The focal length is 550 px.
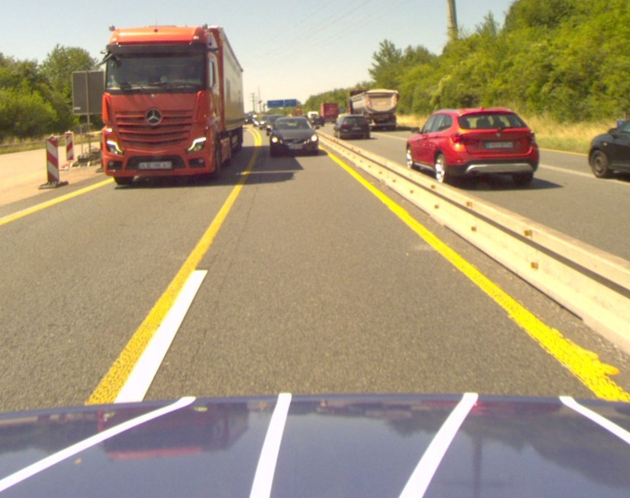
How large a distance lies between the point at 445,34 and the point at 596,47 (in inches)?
1283

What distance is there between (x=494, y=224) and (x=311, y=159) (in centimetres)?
1419

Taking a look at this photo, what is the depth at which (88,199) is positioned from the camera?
37.6ft

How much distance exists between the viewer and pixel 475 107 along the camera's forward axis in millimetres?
40243

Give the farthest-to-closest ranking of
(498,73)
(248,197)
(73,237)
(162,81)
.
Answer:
1. (498,73)
2. (162,81)
3. (248,197)
4. (73,237)

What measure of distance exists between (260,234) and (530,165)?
4.02 meters

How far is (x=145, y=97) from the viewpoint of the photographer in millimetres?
11489

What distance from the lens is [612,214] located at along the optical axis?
8.58m

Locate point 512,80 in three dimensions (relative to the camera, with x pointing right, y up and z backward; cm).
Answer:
(1148, 981, -3130)

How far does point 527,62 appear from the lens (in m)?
28.2

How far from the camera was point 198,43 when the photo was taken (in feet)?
38.2

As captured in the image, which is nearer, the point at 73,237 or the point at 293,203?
the point at 73,237

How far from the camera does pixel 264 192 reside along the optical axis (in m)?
11.7

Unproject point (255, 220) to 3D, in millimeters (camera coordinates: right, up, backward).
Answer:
(-968, 482, -8801)

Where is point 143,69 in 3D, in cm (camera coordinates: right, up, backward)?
(-446, 458, -1331)

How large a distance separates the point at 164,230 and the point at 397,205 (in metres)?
4.03

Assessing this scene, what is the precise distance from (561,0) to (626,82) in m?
20.6

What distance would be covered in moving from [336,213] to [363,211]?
1.66 ft

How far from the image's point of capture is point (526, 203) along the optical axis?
9.54 meters

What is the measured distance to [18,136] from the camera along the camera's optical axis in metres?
53.3

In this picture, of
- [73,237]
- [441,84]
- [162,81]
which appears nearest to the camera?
[73,237]

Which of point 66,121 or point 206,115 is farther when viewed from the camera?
point 66,121

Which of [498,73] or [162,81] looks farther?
[498,73]
